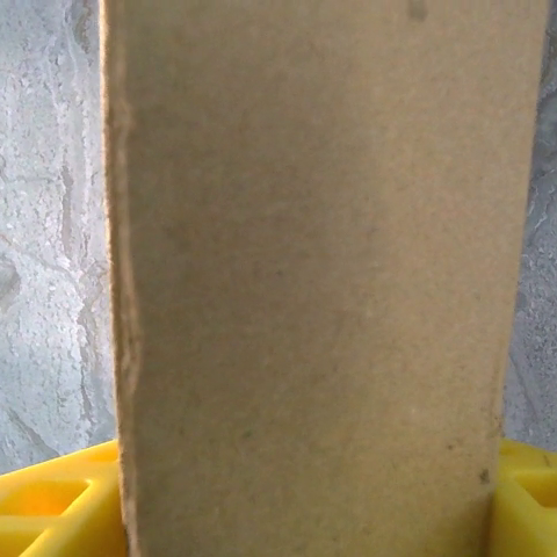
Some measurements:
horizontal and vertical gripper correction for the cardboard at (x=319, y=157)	0.2 centimetres to the right, 6.2 centimetres up.
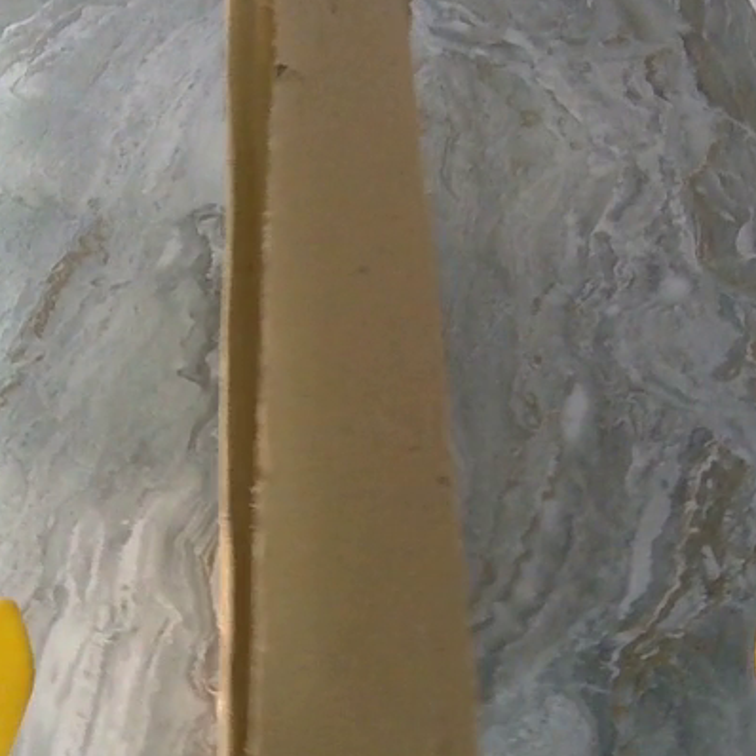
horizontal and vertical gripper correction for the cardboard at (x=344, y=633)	1.0 centimetres to the left, 4.7 centimetres down.
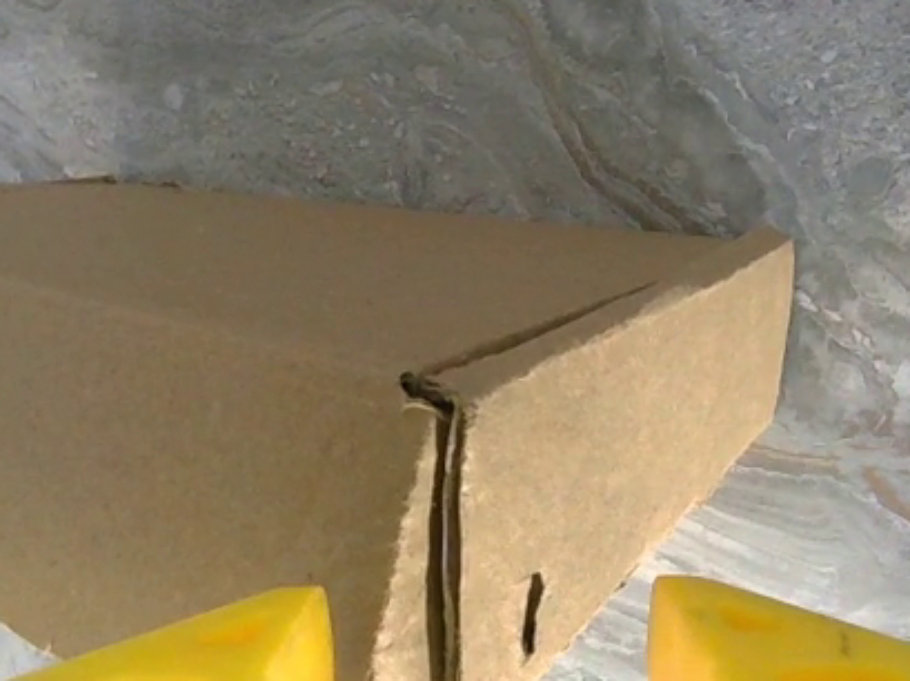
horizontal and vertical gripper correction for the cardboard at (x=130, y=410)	5.0 centimetres to the left, 0.5 centimetres up.
